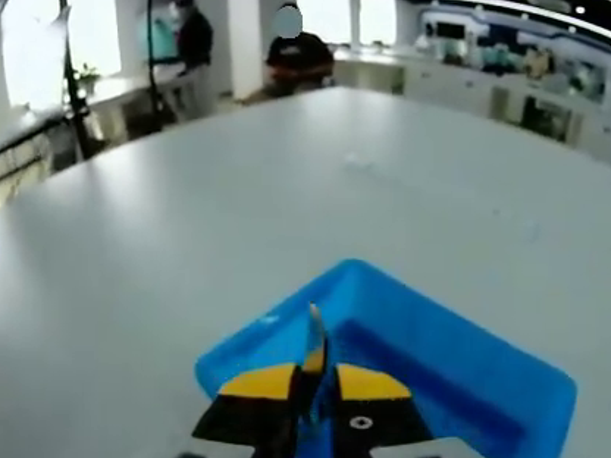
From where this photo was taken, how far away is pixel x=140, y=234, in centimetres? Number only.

32.4

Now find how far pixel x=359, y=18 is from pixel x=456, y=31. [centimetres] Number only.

174.5

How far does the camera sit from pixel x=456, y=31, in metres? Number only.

3.495

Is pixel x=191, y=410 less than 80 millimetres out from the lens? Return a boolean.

False

